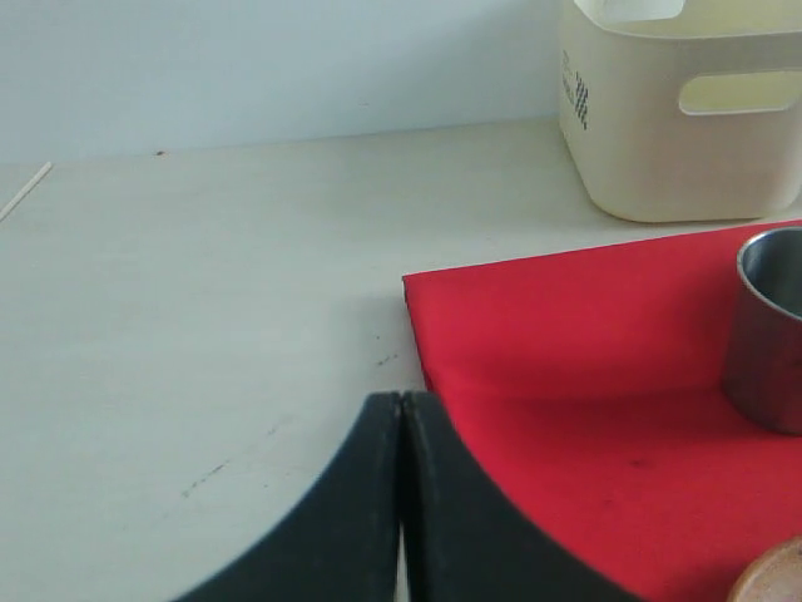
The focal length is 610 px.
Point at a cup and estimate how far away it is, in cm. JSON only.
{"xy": [761, 379], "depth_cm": 29.7}
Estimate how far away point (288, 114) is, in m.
0.657
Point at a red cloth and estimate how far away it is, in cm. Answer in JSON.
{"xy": [572, 364], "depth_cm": 34.9}
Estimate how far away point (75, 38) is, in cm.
60.4
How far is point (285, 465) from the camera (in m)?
0.326
